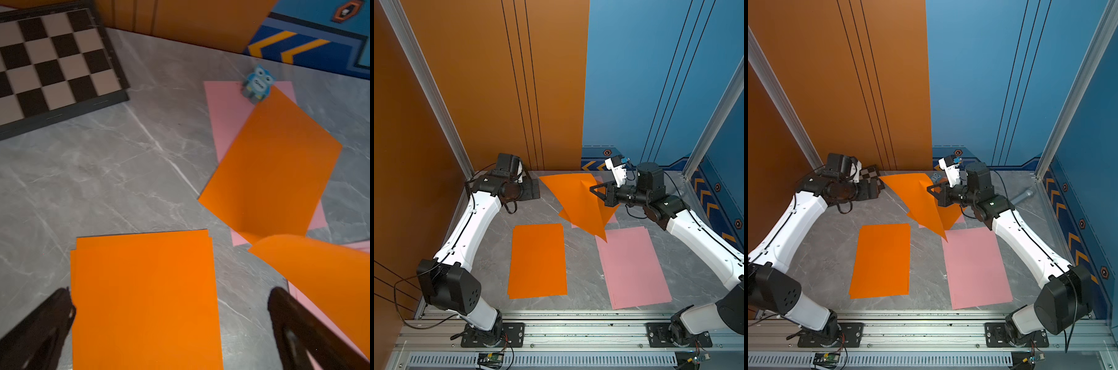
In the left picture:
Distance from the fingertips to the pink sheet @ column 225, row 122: thirty-six centimetres.
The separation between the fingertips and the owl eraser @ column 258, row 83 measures forty-three centimetres.
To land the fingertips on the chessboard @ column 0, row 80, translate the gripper twenty-four centimetres left, eight centimetres up and twenty-five centimetres forward.
